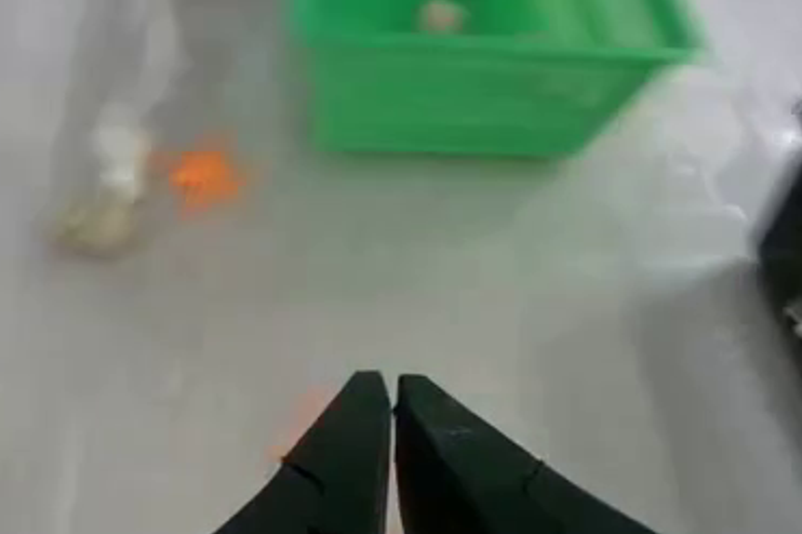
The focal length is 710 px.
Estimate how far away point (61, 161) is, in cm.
21.8
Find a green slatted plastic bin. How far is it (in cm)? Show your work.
Pixel: (511, 89)
Endpoints: (297, 33), (694, 33)
Size in the image = 694 - 297 = 397 px
True size ≈ 10.8 cm
Distance = focal length * true size / size in the image = 710 * 10.8 / 397 = 19.3 cm
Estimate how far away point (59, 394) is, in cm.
17.8
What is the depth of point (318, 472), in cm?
7.3
